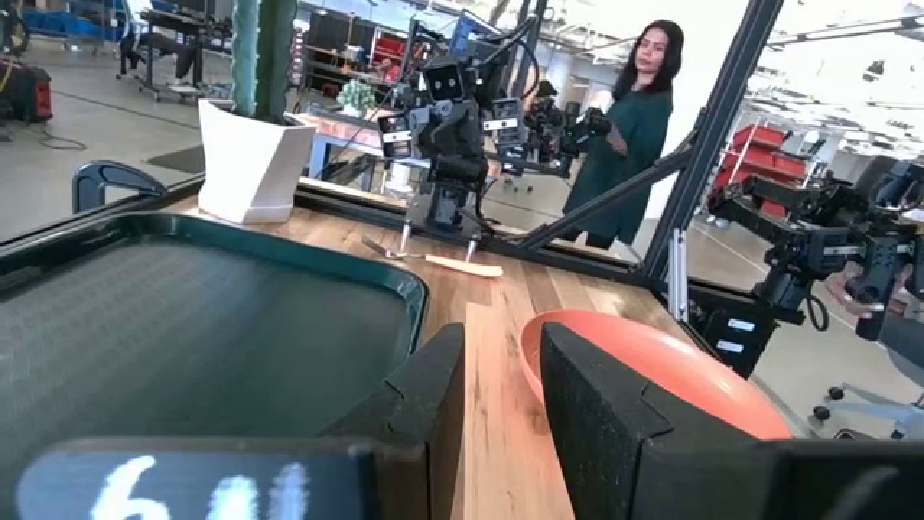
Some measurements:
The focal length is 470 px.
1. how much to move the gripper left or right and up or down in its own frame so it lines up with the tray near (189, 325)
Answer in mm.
245 millimeters to the left and 128 millimeters down
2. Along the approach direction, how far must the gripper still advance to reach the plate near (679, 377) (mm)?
316 millimeters
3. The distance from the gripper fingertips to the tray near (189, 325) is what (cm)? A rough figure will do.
38 centimeters
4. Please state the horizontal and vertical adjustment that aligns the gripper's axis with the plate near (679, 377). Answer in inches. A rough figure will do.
8 inches to the right and 9 inches down
